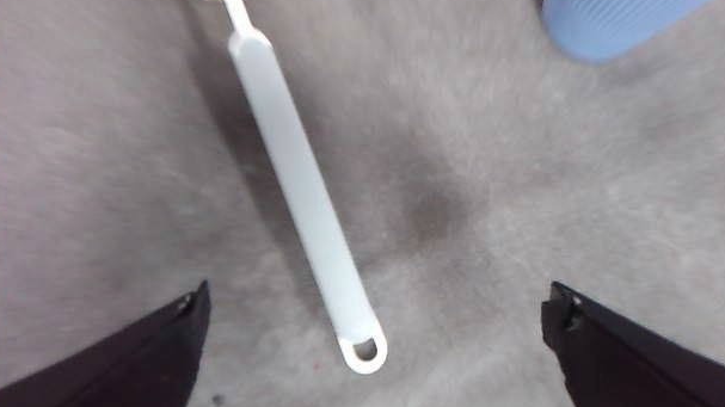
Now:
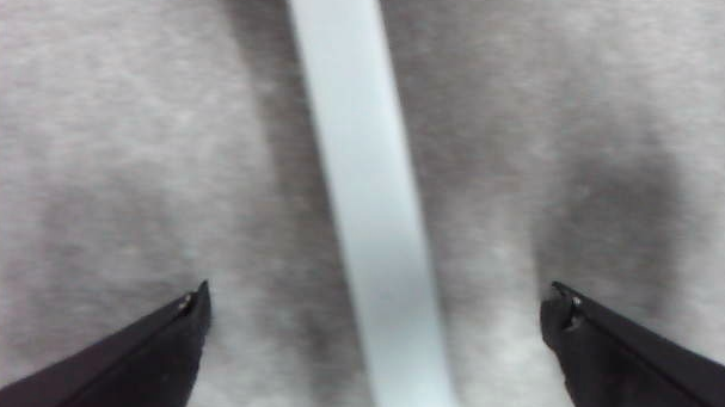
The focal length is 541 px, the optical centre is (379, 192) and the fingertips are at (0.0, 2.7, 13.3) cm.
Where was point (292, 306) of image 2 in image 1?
[277, 277]
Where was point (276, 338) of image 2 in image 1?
[271, 297]
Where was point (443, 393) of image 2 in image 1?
[364, 303]
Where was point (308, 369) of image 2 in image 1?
[293, 310]
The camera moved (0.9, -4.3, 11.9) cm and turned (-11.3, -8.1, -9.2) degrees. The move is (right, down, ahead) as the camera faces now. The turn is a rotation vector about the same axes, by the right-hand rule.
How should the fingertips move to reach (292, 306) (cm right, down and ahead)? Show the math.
Same point in image 1: (277, 277)
Lens distortion: small
With the camera's turn undone = (277, 277) rotated by (11.3, 8.1, 9.2) degrees = (352, 158)
Parallax in y = 158 - 306 = -148 px
Pixels from centre = 158 - 192 = -34 px
Depth = (focal length · move down - pixels from centre · move ahead) / parallax = (541 · (-4.3) - (-34) · 11.9) / (-148) = (-2326.3 - (-404.6)) / (-148) = -1921.7 / (-148) = 13.0 cm
Right of the camera = (x - centre x) · depth / focal length = (292 - 379) · 13.0 / 541 = -2.1 cm
Down from the camera = (y - centre y) · depth / focal length = (306 - 192) · 13.0 / 541 = 2.7 cm
From the fingertips = (right, down, depth) - fingertips = (-2.1, 2.7, 13.0) - (0.0, 2.7, 13.3) = (-2.1, 0.0, -0.3) cm
Between the fingers? maybe
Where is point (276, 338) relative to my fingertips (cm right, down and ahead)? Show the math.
Same point in image 1: (271, 297)
Lens distortion: small
With the camera's turn undone = (271, 297) rotated by (11.3, 8.1, 9.2) degrees = (343, 176)
Parallax in y = 176 - 338 = -162 px
Pixels from centre = 176 - 192 = -16 px
Depth = (focal length · move down - pixels from centre · move ahead) / parallax = (541 · (-4.3) - (-16) · 11.9) / (-162) = (-2326.3 - (-190.4)) / (-162) = -2135.9 / (-162) = 13.2 cm
Right of the camera = (x - centre x) · depth / focal length = (276 - 379) · 13.2 / 541 = -2.5 cm
Down from the camera = (y - centre y) · depth / focal length = (338 - 192) · 13.2 / 541 = 3.6 cm
From the fingertips = (right, down, depth) - fingertips = (-2.5, 3.6, 13.2) - (0.0, 2.7, 13.3) = (-2.5, 0.9, -0.1) cm
Between the fingers? maybe
